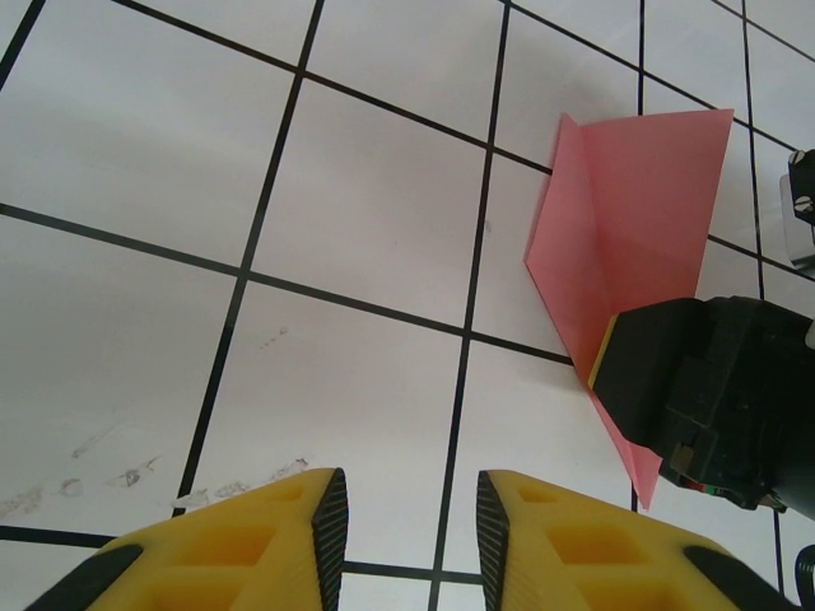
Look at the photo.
[INFO] sideways and up-down end effector shift to the pink paper at <627, 206>: right: 12 cm and up: 0 cm
[INFO] jaw tips to the pink paper at <627, 206> forward along the gripper's axis: 19 cm
